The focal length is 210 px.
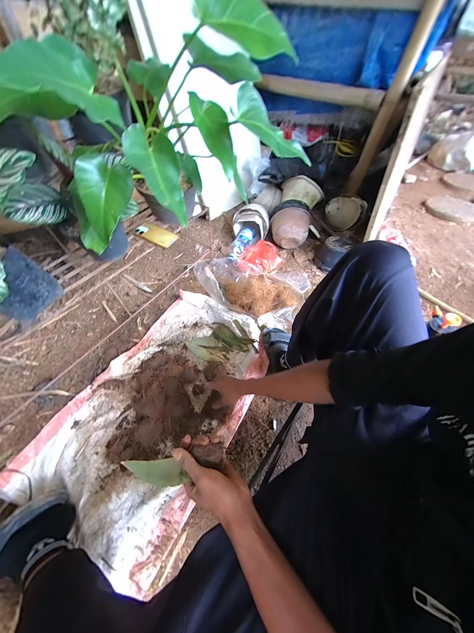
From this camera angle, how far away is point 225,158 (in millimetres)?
481

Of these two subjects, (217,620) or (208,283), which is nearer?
(217,620)

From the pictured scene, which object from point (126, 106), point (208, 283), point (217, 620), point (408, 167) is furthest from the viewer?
point (408, 167)

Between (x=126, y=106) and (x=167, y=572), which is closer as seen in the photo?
(x=167, y=572)

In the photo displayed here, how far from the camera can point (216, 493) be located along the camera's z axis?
0.960ft

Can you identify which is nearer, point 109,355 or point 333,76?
point 109,355

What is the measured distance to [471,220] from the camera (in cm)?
123.3

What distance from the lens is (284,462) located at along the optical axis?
0.61m

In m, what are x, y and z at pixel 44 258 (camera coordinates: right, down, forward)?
(-1.057, -0.319, 1.139)

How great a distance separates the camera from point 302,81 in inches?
41.12

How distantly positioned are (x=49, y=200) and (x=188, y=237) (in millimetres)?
730

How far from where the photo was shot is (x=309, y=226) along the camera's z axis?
1.12 meters

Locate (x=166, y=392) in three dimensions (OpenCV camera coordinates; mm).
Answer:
(-216, 233, 637)

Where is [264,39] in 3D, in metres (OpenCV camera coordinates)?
(0.052, -0.519, 0.388)

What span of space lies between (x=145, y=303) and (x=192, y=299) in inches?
8.82

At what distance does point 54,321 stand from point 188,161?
0.86 metres

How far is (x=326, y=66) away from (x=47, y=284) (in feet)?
4.92

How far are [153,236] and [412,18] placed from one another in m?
1.14

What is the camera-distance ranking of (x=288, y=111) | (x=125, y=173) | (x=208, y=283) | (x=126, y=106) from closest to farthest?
1. (x=125, y=173)
2. (x=126, y=106)
3. (x=208, y=283)
4. (x=288, y=111)

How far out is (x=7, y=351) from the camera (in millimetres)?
804

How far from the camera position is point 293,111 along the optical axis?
1.23 meters

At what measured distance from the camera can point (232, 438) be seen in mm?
636

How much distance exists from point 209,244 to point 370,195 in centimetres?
115.0
